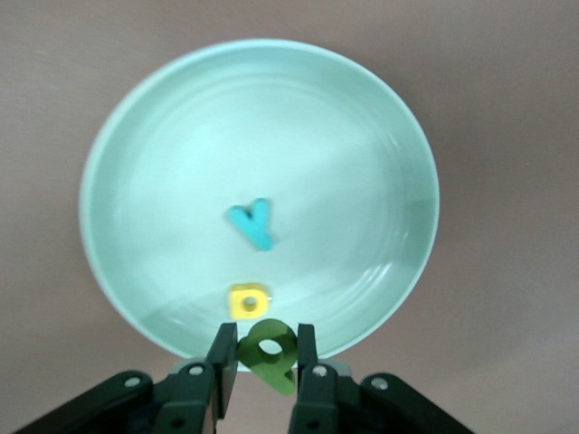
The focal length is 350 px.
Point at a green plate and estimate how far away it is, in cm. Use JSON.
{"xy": [271, 136], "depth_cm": 20.1}
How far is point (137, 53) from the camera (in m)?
0.18
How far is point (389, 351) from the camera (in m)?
0.28
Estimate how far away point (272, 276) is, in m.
0.24
